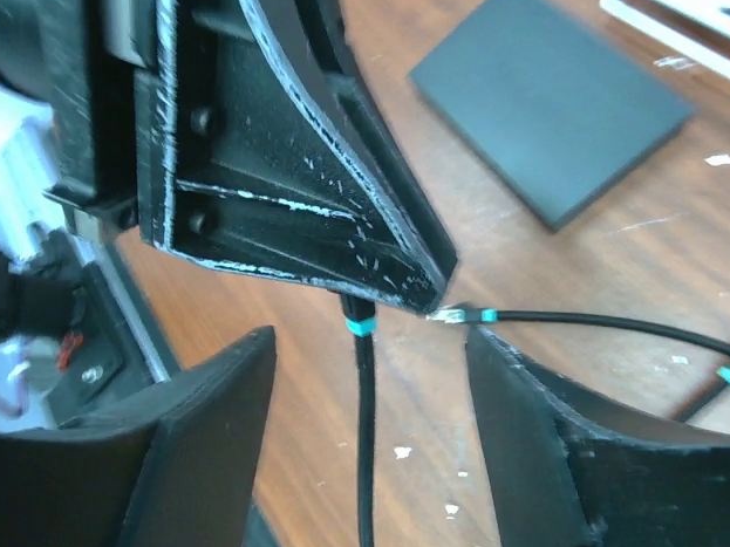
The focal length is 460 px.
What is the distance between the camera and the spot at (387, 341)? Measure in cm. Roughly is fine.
roughly 34 cm
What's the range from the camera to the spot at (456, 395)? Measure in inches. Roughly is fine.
roughly 12 in
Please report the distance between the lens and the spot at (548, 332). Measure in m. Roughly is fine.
roughly 0.29 m
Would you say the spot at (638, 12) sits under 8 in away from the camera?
no
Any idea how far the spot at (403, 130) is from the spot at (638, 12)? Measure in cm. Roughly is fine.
roughly 17 cm
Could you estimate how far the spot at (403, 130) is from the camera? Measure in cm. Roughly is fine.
roughly 36 cm
